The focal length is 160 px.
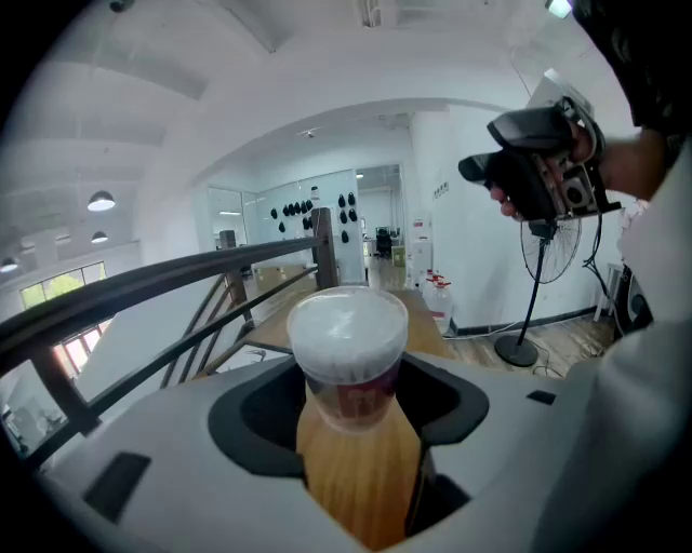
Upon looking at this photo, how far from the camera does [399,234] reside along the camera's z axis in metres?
5.919

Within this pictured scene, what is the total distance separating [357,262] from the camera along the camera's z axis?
10.972 feet

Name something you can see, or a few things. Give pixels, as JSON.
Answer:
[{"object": "container", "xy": [348, 335]}]

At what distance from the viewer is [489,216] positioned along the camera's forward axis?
1021 mm

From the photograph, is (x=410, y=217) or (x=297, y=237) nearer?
(x=410, y=217)

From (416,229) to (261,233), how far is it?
344.9 centimetres

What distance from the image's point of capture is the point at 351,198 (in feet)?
9.933

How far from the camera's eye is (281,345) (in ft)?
1.392

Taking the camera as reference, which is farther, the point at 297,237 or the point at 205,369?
the point at 297,237

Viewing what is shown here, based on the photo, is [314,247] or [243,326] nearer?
[314,247]

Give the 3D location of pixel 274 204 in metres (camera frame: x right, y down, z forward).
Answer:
(-1.683, -1.640, 3.414)

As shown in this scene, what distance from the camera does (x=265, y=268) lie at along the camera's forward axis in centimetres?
337.0

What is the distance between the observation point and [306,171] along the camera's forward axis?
3.047 metres

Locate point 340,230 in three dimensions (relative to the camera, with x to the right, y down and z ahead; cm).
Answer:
(-14.1, -91.5, 324.2)

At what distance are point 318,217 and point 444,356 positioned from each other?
1.352 m

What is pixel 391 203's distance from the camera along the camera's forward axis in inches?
225.09

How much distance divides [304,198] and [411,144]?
241.2cm

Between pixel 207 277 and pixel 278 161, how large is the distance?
3893 mm
